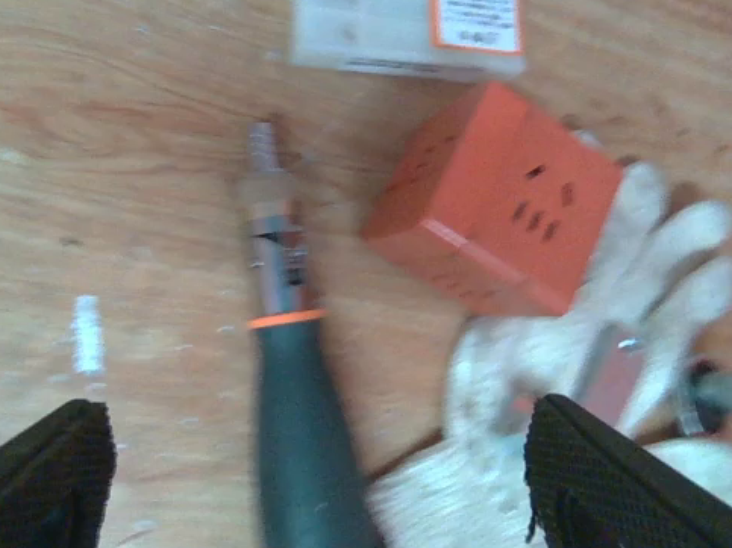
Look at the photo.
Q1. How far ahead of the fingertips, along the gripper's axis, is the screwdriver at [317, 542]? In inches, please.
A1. 1.8 inches.

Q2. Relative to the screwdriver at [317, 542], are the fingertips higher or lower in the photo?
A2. The fingertips are higher in the photo.

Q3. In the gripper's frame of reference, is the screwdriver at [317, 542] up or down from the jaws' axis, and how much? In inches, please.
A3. Move 3.8 inches down.

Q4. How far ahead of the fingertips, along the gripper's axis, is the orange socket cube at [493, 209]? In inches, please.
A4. 3.9 inches.

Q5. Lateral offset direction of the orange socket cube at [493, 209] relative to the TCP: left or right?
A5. Going by the photo, right.

